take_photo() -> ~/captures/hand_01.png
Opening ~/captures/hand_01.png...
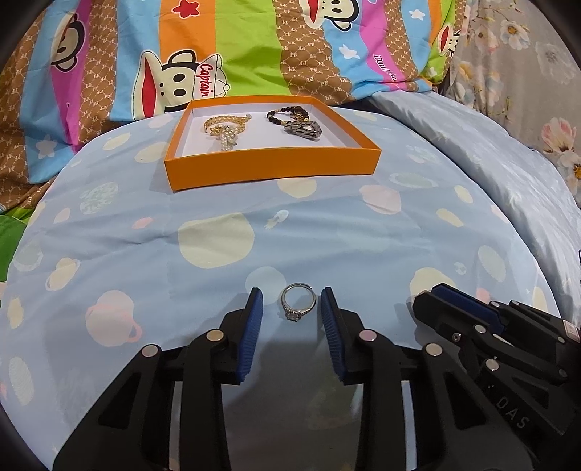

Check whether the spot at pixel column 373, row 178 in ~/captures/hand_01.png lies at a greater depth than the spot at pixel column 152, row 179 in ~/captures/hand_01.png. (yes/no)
yes
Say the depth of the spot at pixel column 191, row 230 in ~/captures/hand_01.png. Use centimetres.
15.2 cm
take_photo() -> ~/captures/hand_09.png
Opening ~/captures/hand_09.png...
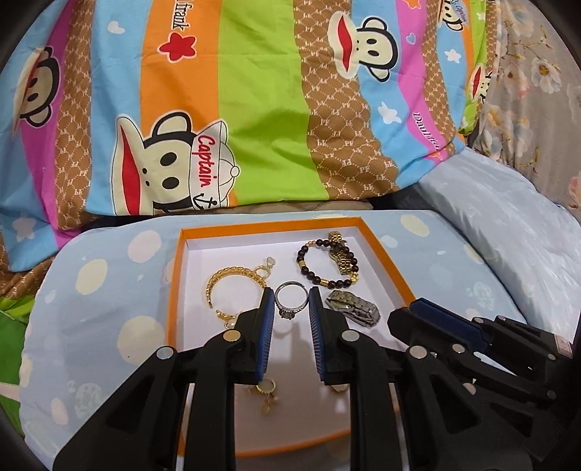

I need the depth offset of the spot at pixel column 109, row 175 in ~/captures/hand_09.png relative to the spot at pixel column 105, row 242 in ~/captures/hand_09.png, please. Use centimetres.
3.8 cm
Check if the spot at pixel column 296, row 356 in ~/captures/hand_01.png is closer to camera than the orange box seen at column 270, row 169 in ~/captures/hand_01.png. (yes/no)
yes
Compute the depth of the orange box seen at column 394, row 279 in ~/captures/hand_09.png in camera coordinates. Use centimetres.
20.6 cm
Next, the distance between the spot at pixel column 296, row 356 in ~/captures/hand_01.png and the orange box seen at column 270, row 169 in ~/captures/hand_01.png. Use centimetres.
15.3 cm
